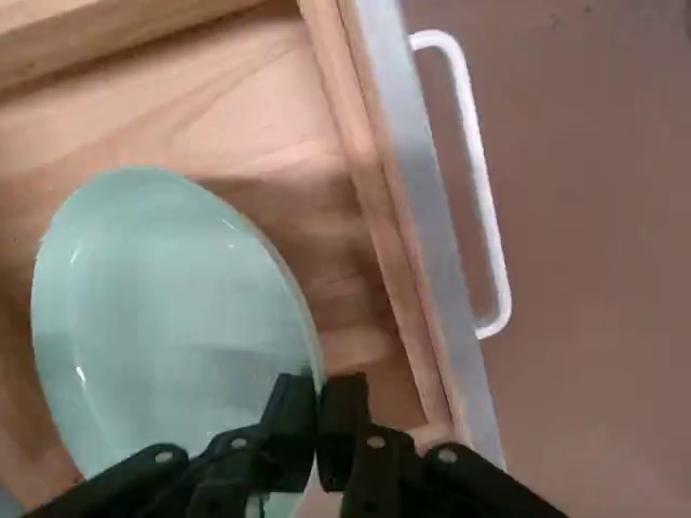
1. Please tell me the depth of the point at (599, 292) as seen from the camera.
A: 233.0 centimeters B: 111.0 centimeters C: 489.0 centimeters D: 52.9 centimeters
D
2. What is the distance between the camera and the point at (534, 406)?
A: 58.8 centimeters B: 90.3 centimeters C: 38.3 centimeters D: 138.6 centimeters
A
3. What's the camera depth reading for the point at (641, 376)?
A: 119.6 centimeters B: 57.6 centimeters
B
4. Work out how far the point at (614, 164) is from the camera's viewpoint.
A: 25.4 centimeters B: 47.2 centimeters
B
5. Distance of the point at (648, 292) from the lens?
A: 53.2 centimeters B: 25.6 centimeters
A
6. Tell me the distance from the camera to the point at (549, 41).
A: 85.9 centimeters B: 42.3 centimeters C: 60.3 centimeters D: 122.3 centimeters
B
